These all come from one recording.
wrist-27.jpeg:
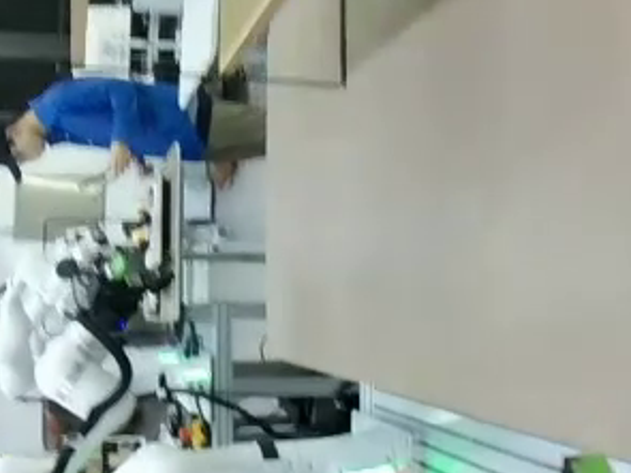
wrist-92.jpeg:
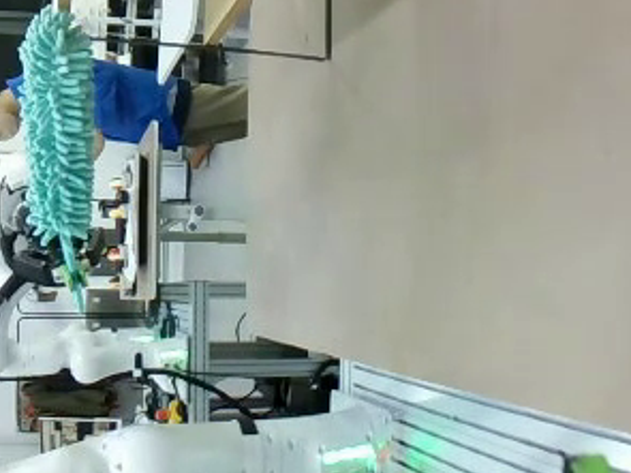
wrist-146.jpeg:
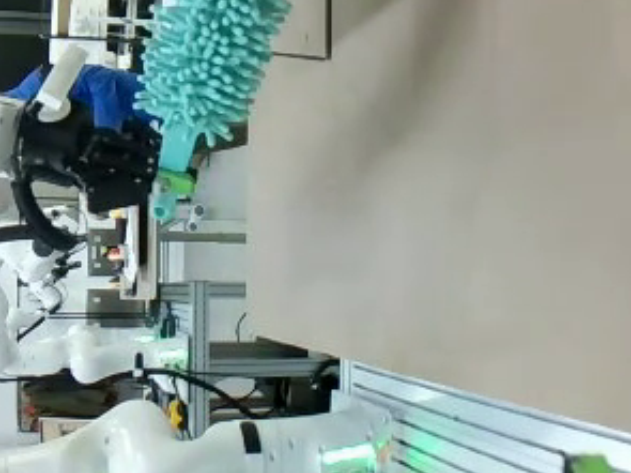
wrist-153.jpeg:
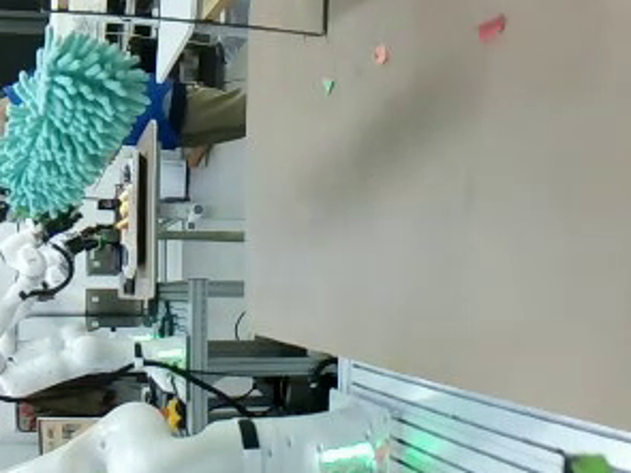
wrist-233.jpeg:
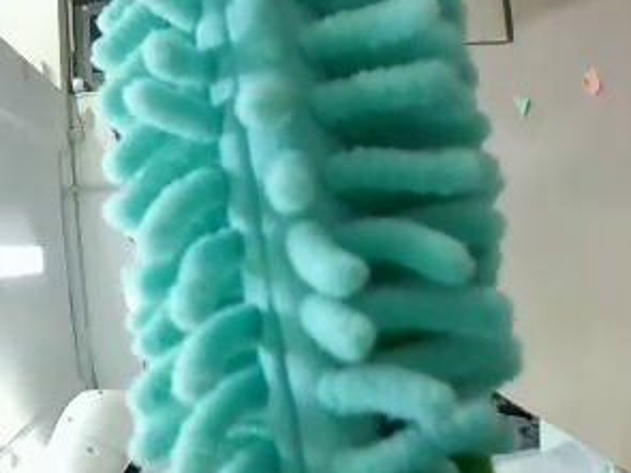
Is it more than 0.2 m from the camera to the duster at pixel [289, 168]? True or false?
false
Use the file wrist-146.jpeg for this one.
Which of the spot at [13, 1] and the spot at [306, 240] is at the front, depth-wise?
the spot at [306, 240]
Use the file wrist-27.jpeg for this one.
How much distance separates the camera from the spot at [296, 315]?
approx. 1.167 m
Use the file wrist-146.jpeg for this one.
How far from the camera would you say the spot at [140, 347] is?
approx. 2.674 m
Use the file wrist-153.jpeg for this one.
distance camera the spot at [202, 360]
approx. 2.530 m
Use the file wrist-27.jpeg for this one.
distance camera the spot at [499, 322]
approx. 0.609 m
